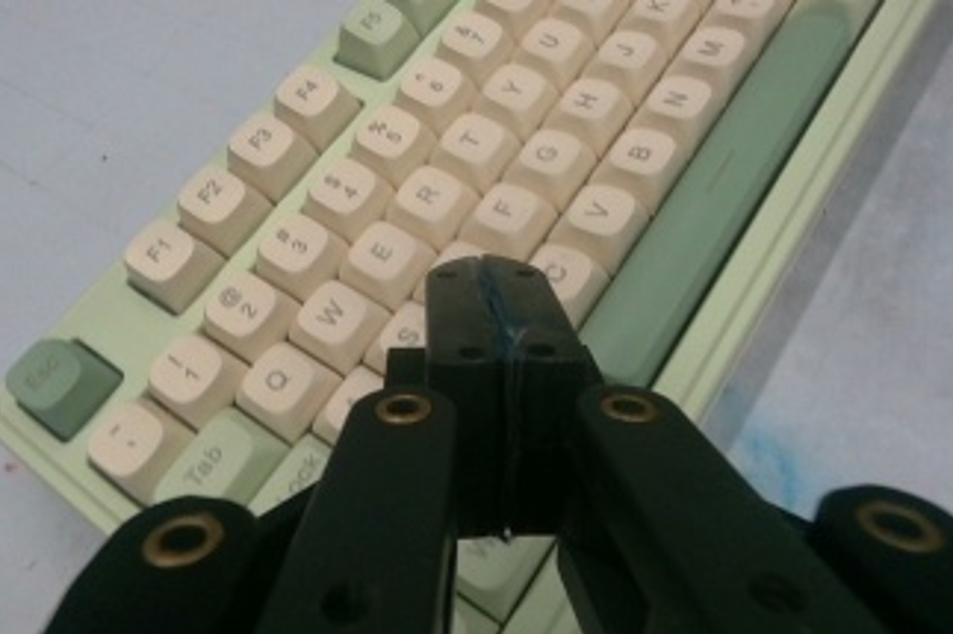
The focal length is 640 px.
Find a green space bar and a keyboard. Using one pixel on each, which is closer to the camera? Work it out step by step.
Green space bar: pixel (629, 331), depth ≈ 13.1 cm
Keyboard: pixel (609, 140), depth ≈ 15.6 cm
Depths: 13.1 < 15.6
Closer to the camera: green space bar
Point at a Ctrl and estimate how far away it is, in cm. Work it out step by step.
Pixel: (60, 381)
Edge pixels: (30, 349), (93, 411)
Span in pixels = sqrt((93 - 30)^2 + (411 - 349)^2) = 88 px
True span ≈ 2.0 cm
Depth = focal length * true span / span in pixels = 640 * 2.0 / 88 = 14.5 cm
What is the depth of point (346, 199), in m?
0.15
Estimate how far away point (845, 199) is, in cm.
16.6
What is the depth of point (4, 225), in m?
0.23
